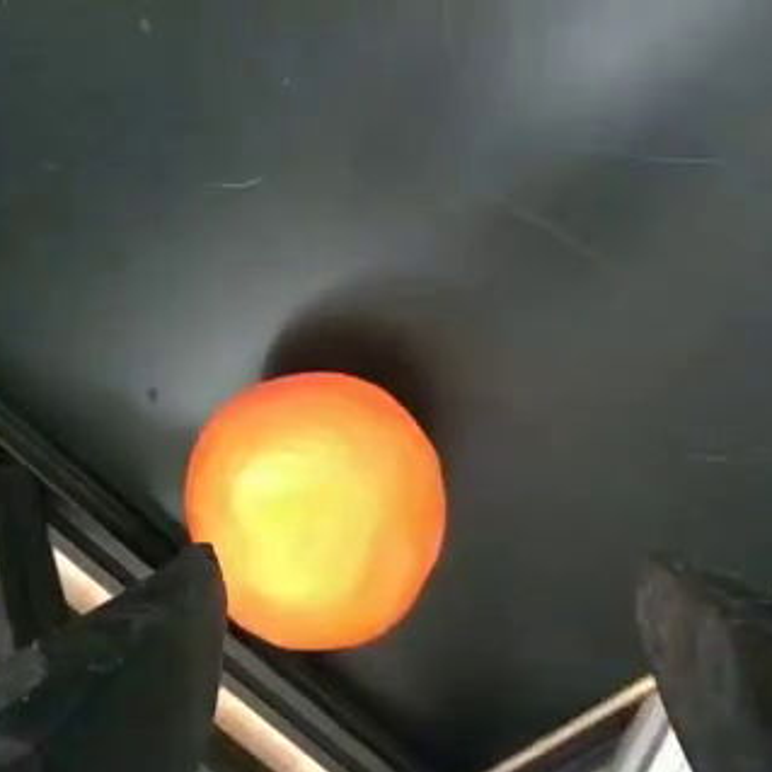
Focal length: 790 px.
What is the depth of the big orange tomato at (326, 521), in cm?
20.7
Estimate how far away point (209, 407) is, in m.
0.252
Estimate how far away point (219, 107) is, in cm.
21.2
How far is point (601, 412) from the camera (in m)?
0.237
